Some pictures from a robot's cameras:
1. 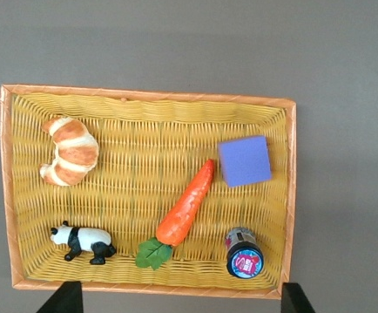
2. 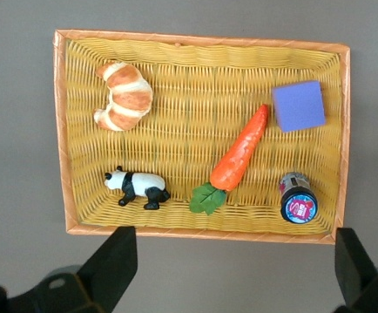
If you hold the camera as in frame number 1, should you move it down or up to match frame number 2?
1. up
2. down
2. down
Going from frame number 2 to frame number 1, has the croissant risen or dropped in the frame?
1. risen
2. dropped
2. dropped
